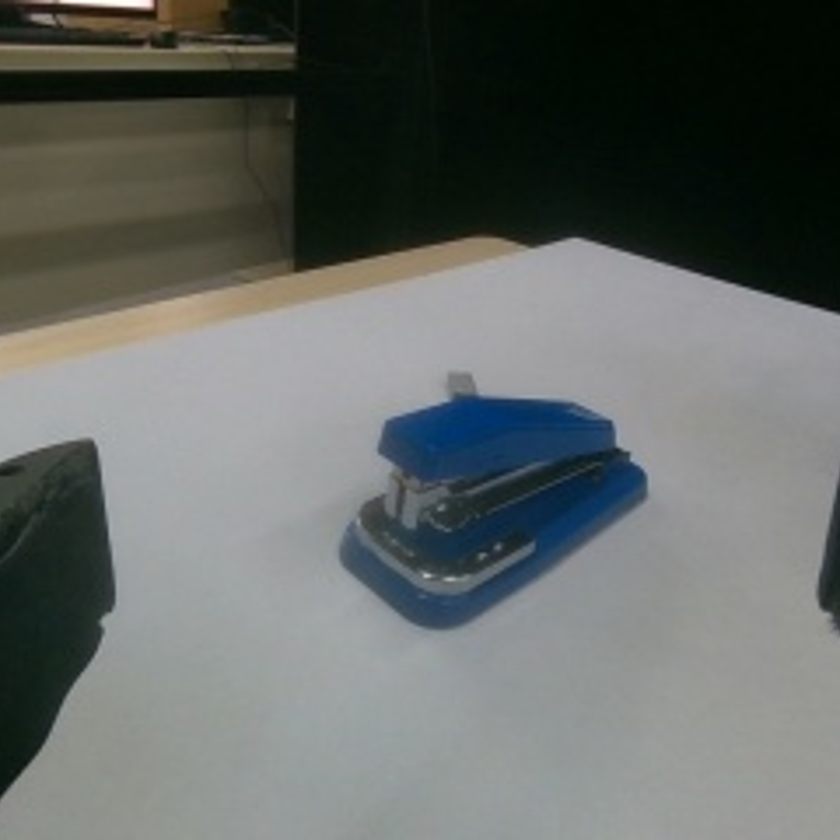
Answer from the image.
Q1. How long is it, the blue stapler at pixel (516, 477) in millimetres?
A1. 111 millimeters

Q2. Find the depth of the blue stapler at pixel (516, 477). Report lengths in millimetres.
A2. 284 millimeters

